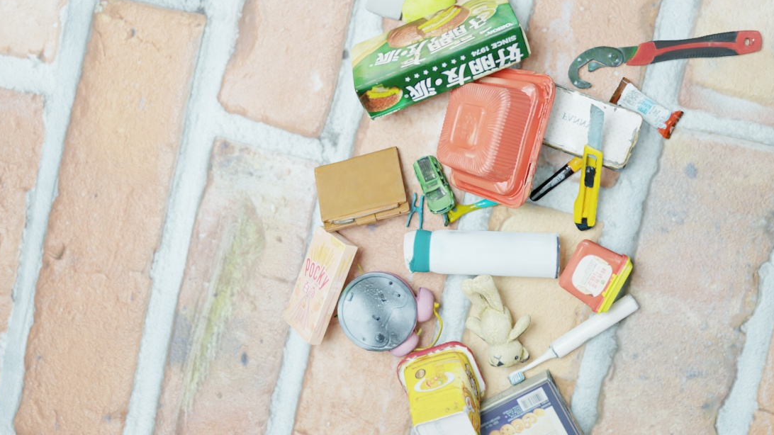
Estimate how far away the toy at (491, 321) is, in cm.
94.1
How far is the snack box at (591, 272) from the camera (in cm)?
92.9
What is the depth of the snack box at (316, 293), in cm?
96.7
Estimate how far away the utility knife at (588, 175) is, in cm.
89.2
